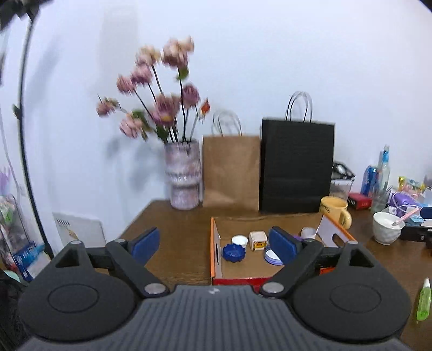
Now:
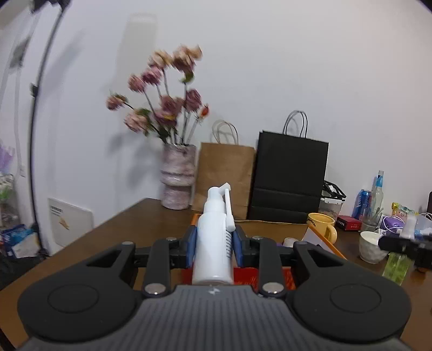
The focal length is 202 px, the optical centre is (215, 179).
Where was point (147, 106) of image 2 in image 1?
[141, 107]
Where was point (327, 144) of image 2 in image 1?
[333, 126]
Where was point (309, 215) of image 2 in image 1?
[322, 200]
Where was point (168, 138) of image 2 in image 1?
[168, 137]
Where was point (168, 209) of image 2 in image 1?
[179, 210]
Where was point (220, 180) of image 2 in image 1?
[227, 173]
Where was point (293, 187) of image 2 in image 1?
[303, 173]
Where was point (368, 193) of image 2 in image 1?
[375, 169]
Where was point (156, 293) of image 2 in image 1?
on the gripper
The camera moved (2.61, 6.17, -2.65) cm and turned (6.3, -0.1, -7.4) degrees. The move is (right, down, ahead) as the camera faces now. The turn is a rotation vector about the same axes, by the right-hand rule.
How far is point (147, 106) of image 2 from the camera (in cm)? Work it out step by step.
In image 1: (141, 107)
Lens distortion: too large to triangulate
Estimated depth ≈ 79.7 cm
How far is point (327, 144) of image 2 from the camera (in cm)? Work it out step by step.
In image 1: (333, 126)
Lens distortion: too large to triangulate
Estimated depth ≈ 63.1 cm
